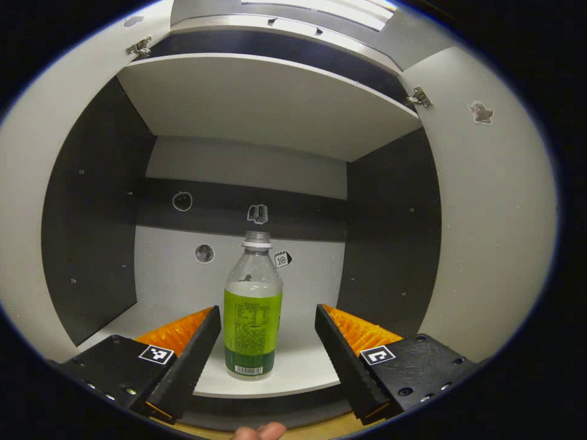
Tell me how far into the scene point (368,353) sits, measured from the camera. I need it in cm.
7 centimetres

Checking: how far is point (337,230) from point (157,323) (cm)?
45 centimetres

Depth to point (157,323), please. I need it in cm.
25 centimetres

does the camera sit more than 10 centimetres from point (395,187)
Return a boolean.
True

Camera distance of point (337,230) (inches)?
18 inches

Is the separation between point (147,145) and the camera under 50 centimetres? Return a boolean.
True

